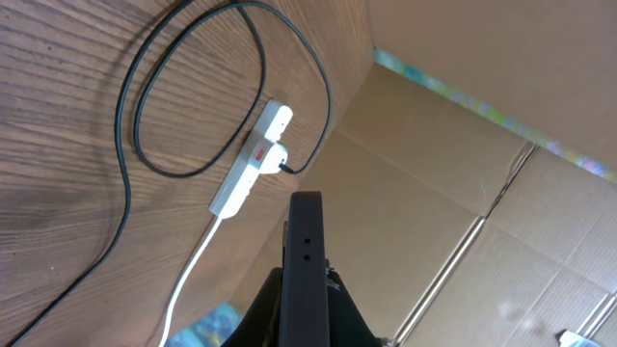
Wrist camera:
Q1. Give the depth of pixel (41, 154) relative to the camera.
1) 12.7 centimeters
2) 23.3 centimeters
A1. 2

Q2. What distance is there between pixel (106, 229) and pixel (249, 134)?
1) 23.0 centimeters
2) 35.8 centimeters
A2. 1

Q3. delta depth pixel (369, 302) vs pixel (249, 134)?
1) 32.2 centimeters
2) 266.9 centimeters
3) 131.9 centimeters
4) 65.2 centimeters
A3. 1

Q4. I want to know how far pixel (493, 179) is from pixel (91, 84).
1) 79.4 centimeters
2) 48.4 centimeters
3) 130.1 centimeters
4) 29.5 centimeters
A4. 1

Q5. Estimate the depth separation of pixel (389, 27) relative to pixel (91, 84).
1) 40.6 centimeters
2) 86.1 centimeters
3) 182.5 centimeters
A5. 1

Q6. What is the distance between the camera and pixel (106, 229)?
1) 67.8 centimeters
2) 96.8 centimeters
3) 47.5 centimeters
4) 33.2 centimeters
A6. 4

